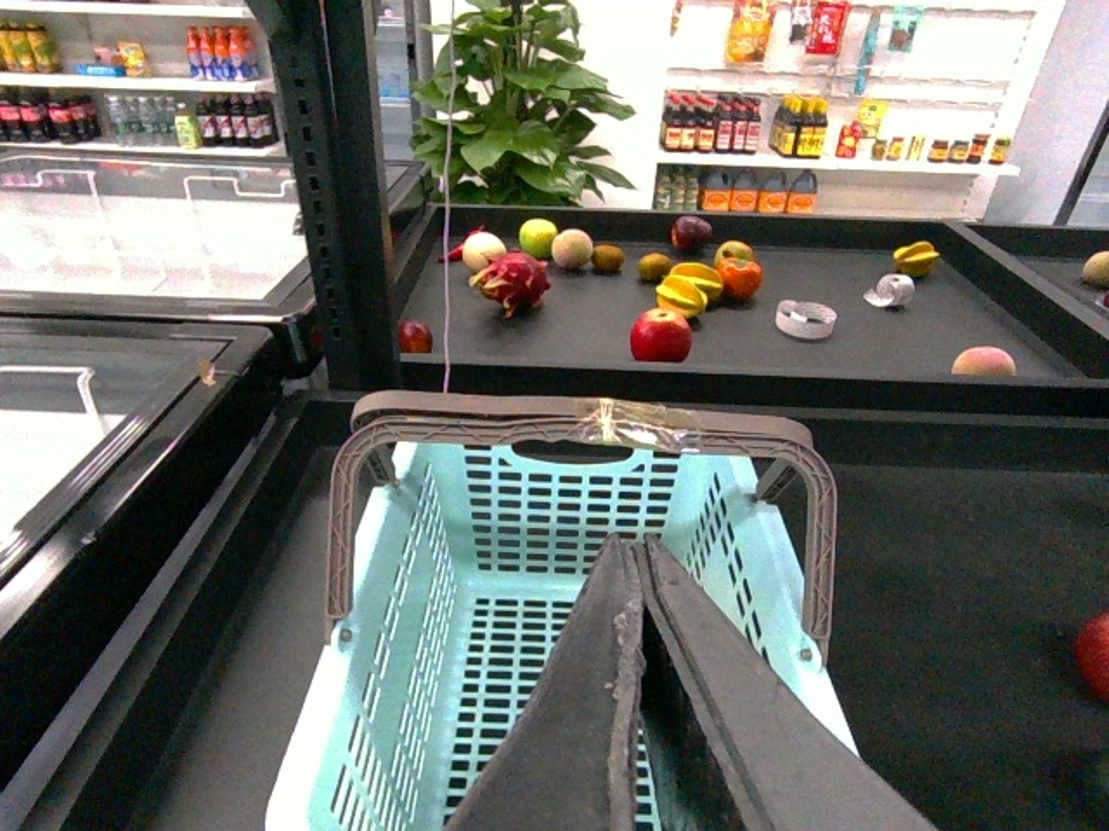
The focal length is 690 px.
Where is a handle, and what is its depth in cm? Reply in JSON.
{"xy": [387, 416], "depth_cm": 41.0}
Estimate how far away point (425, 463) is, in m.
0.593
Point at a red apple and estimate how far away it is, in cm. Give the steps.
Location: (661, 333)
Opposite edges: (631, 334), (692, 334)
Size in pixels = 692 - 631 = 61 px
True size ≈ 9.4 cm
Depth = focal length × true size / size in pixels = 690 × 9.4 / 61 = 106.3 cm
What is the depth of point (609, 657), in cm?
7.3
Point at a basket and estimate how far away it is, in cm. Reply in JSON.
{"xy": [475, 549], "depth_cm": 69.3}
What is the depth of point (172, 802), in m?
0.508
